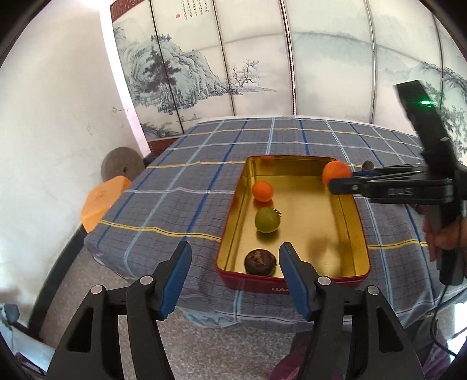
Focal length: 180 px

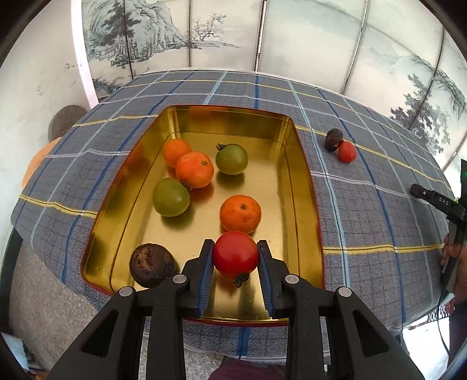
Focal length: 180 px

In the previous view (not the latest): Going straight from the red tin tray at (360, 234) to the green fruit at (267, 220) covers 129 mm.
